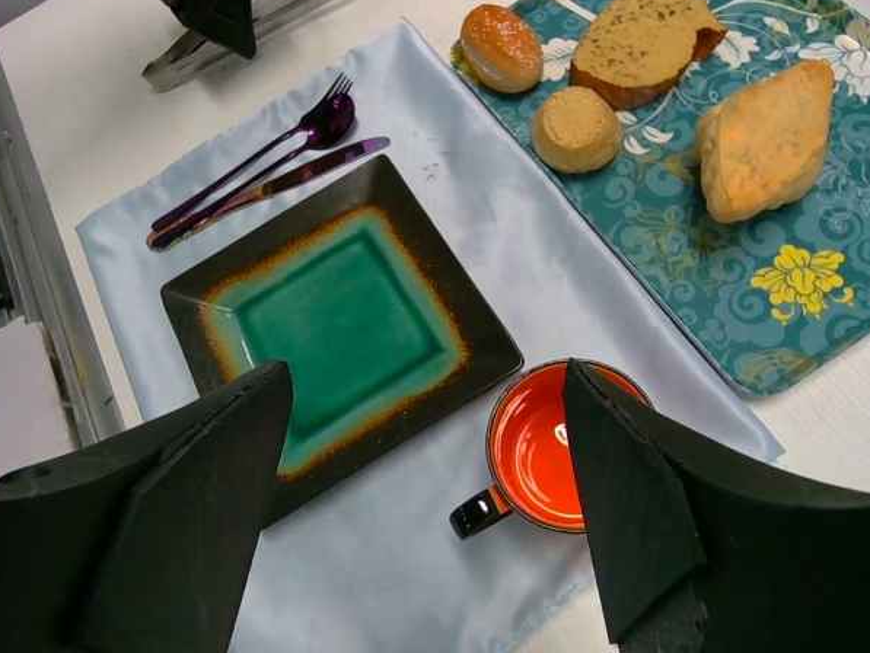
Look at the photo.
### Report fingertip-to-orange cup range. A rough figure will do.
Around 0.23 meters, I'd say.

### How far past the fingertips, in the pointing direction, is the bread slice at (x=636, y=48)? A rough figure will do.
Around 0.35 meters forward.

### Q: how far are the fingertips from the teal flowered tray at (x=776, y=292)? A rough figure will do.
0.32 meters from the fingertips.

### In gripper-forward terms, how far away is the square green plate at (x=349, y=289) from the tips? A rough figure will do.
0.20 meters or so.

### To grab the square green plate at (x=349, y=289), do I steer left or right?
Easy: left.

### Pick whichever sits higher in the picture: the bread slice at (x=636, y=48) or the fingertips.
In the picture, the bread slice at (x=636, y=48) appears higher than the fingertips.

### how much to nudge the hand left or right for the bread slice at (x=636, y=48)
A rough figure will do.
I'd say 0.15 meters to the right.

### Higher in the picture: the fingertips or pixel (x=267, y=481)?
In the picture, the fingertips appear higher than pixel (x=267, y=481).

